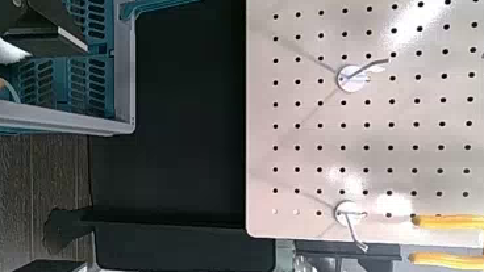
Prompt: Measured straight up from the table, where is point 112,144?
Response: About 0mm.

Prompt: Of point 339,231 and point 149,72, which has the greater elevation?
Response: Point 339,231.

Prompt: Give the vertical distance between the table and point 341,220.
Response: About 34mm.

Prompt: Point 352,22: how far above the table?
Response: About 25mm.

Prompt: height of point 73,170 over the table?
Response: About 29mm.

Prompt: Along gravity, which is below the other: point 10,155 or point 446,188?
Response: Point 446,188.

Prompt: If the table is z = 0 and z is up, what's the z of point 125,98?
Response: About 136mm.

